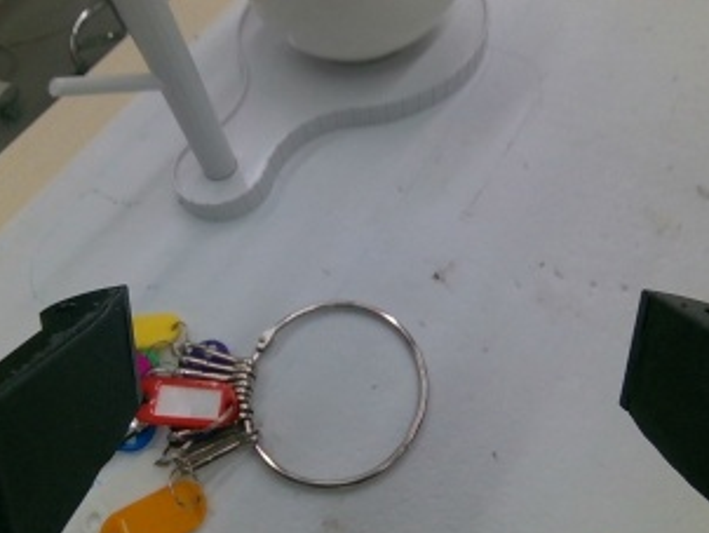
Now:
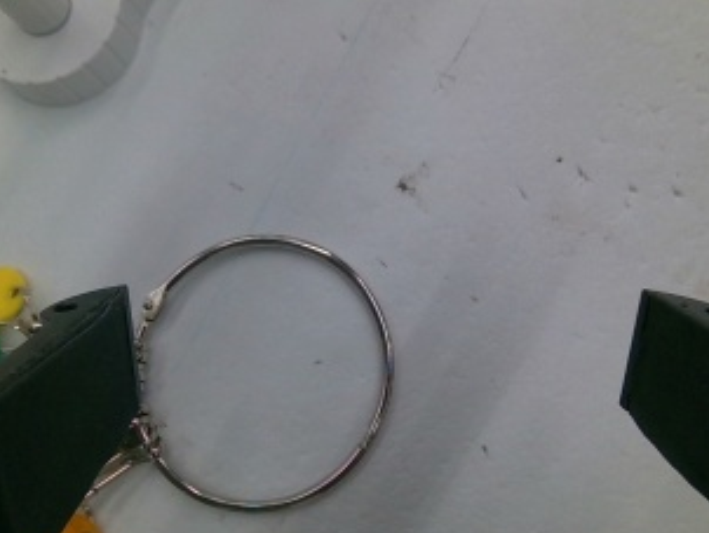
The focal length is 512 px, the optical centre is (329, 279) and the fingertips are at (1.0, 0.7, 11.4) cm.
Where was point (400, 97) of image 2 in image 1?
[435, 224]
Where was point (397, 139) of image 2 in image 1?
[433, 248]
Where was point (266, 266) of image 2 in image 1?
[343, 322]
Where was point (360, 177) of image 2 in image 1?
[408, 270]
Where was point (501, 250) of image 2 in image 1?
[503, 319]
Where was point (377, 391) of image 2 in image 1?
[414, 409]
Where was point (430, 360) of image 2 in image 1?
[453, 390]
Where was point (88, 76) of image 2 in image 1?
[241, 203]
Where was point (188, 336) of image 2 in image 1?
[286, 365]
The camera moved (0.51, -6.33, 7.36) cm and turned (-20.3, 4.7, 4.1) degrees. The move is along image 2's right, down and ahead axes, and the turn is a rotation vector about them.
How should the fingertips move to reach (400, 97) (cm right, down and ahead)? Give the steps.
Same point in image 1: (435, 224)
Lens distortion: small
With the camera's turn undone = (435, 224) rotated by (20.3, -4.7, -4.1) degrees = (389, 20)
Shift in y = 20 − 97 = -77 px
Pixels from centre = 20 − 279 = -259 px
Depth = (focal length × move down − pixels from centre × move ahead) / shift = (512 × (-6.33) − (-259) × 7.36) / (-77) = (-3240.96 − (-1906.24)) / (-77) = -1334.72 / (-77) = 17.3 cm
Right of the camera = (x − centre x) × depth / focal length = (400 − 329) × 17.3 / 512 = 2.4 cm
Down from the camera = (y − centre y) × depth / focal length = (97 − 279) × 17.3 / 512 = -6.1 cm
Offset = (right, down, depth) − fingertips = (2.4, -6.1, 17.3) − (1.0, 0.7, 11.4) = (1.4, -6.8, 5.9) cm
If I closed now, would that point be between the fingertips? no
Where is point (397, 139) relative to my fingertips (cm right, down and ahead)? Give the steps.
Same point in image 1: (433, 248)
Lens distortion: small
With the camera's turn undone = (433, 248) rotated by (20.3, -4.7, -4.1) degrees = (387, 49)
Shift in y = 49 − 139 = -90 px
Pixels from centre = 49 − 279 = -230 px
Depth = (focal length × move down − pixels from centre × move ahead) / shift = (512 × (-6.33) − (-230) × 7.36) / (-90) = (-3240.96 − (-1692.8)) / (-90) = -1548.16 / (-90) = 17.2 cm
Right of the camera = (x − centre x) × depth / focal length = (397 − 329) × 17.2 / 512 = 2.3 cm
Down from the camera = (y − centre y) × depth / focal length = (139 − 279) × 17.2 / 512 = -4.7 cm
Offset = (right, down, depth) − fingertips = (2.3, -4.7, 17.2) − (1.0, 0.7, 11.4) = (1.3, -5.4, 5.8) cm
If I closed now, would that point be between the fingertips? no
